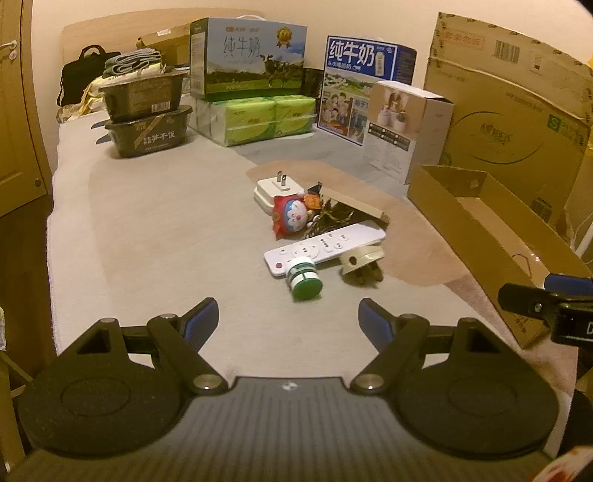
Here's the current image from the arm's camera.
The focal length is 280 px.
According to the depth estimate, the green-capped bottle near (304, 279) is 10.1 in from the camera.
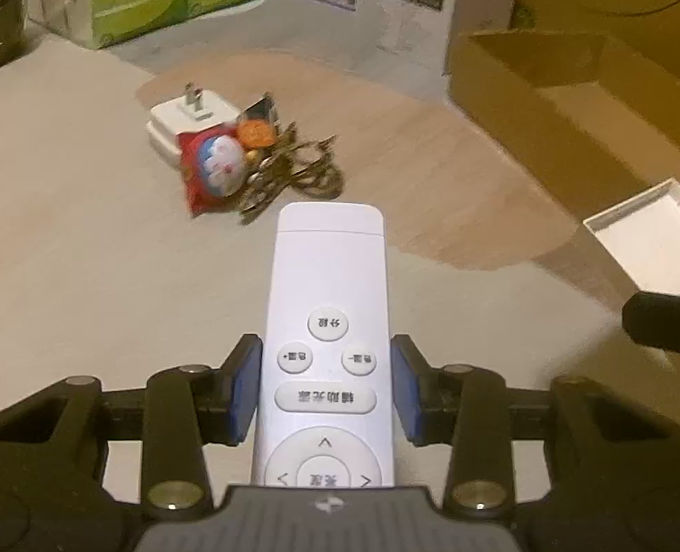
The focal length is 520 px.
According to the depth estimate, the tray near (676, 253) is 7.4 in from the camera.
